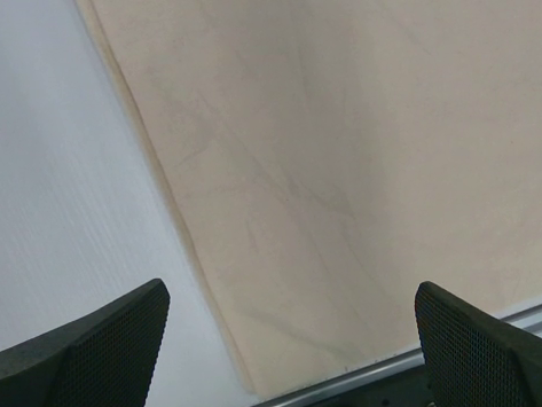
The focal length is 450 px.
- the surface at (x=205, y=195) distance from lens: 0.31 m
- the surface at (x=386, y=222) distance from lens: 0.32 m
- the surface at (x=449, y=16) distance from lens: 0.30 m
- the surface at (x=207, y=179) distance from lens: 0.30 m
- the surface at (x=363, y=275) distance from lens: 0.33 m
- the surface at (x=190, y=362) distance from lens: 0.33 m
